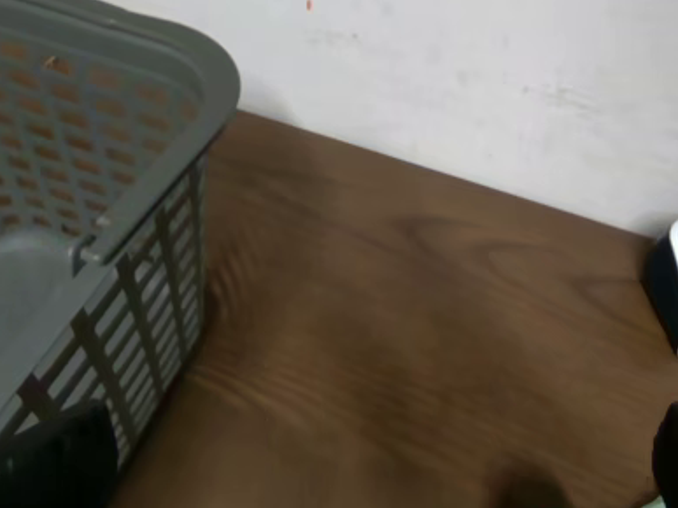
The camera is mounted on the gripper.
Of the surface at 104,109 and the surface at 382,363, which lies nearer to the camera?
Depth-wise, of the surface at 104,109 and the surface at 382,363, the nearer is the surface at 104,109.
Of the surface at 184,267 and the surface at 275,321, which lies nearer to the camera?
Depth-wise, of the surface at 184,267 and the surface at 275,321, the nearer is the surface at 184,267.
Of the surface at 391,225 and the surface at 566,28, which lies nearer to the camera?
Depth-wise, of the surface at 391,225 and the surface at 566,28, the nearer is the surface at 566,28.
